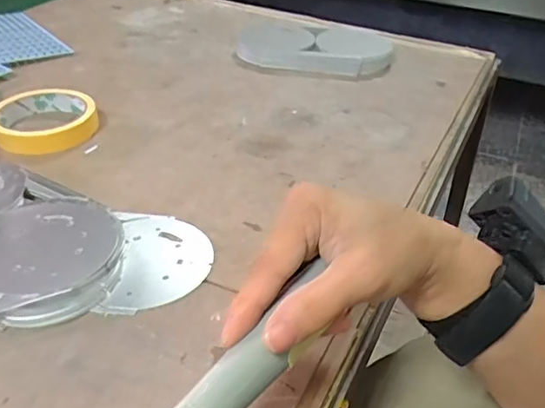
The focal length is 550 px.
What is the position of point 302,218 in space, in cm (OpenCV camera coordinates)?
(1.5, 0.7, 27.1)

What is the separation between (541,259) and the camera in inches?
12.09

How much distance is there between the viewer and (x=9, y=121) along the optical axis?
1.824ft

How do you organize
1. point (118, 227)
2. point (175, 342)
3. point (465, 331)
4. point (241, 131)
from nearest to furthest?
point (465, 331), point (175, 342), point (118, 227), point (241, 131)

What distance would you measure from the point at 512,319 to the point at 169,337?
8.14 inches

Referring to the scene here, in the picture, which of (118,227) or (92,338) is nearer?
(92,338)

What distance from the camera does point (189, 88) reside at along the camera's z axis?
64.0 cm

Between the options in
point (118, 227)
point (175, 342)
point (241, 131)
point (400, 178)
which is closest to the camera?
point (175, 342)

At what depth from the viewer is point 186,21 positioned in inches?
32.49

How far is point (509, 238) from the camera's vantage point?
30.8 cm

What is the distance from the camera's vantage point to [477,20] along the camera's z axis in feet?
4.703

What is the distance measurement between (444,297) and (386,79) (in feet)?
1.356

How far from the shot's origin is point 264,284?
0.262 meters

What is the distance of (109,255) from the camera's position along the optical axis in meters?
0.396

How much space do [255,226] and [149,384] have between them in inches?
6.33

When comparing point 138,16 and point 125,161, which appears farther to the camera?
point 138,16

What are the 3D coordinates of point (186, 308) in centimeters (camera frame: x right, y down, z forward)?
(-5.7, 7.0, 36.8)

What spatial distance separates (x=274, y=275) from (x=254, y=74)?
446mm

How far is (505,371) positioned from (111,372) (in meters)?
0.230

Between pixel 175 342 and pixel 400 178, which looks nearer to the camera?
pixel 175 342

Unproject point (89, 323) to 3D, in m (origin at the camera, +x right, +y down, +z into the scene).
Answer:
(-0.117, 0.077, 0.354)

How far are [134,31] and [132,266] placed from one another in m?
0.485

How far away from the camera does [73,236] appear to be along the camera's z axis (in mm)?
405
